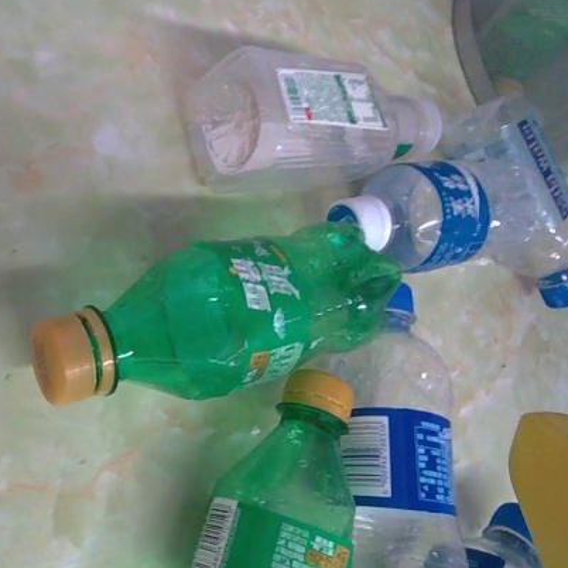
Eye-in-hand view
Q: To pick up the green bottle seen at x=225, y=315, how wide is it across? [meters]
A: Close to 0.057 meters.
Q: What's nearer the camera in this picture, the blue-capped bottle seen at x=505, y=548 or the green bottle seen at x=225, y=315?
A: That's the green bottle.
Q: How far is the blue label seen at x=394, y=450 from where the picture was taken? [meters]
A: 0.239 meters or so.
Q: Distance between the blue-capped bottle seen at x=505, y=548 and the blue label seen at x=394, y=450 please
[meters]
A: I get 0.098 meters.
